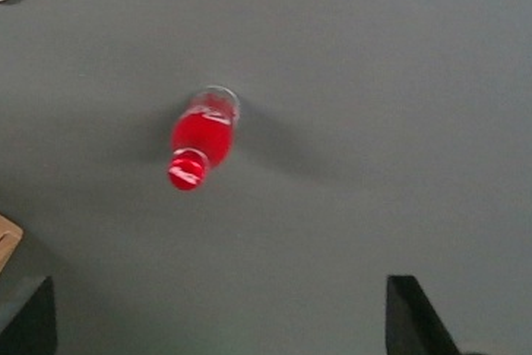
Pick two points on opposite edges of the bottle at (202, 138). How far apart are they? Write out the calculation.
Actual size ≈ 5.4 cm
Edge pixels: (173, 131), (231, 145)
Apparent size = √((231 − 173)² + (145 − 131)²) = 60 px
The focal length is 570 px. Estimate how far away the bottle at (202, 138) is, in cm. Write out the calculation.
Depth = focal length × actual size / apparent size = 570 × 5.4 / 60 = 51.3 cm
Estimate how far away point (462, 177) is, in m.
0.618
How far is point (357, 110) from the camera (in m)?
0.604
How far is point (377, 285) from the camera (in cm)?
65.3
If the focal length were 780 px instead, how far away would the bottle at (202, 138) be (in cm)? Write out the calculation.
Depth = focal length × actual size / apparent size = 780 × 5.4 / 60 = 70.2 cm
